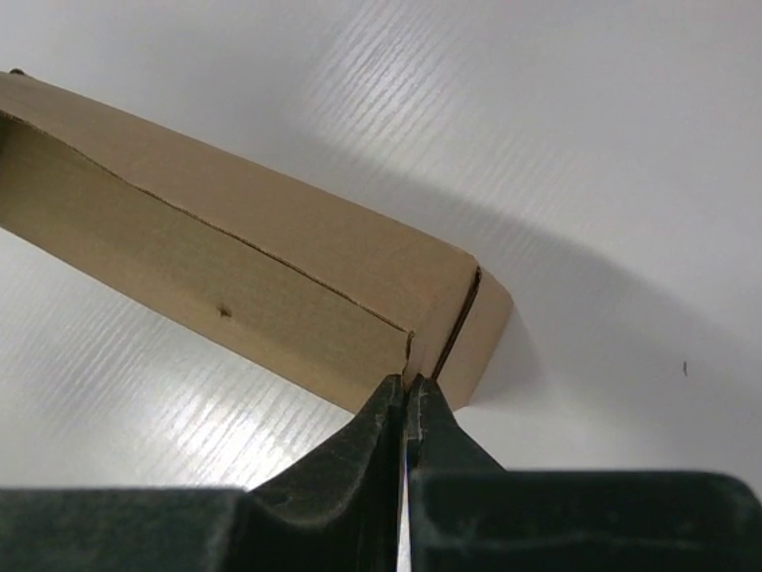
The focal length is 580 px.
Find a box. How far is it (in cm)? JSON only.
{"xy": [314, 285], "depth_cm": 17.6}
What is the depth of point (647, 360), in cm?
23.6
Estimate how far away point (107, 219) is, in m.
0.186
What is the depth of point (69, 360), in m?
0.284
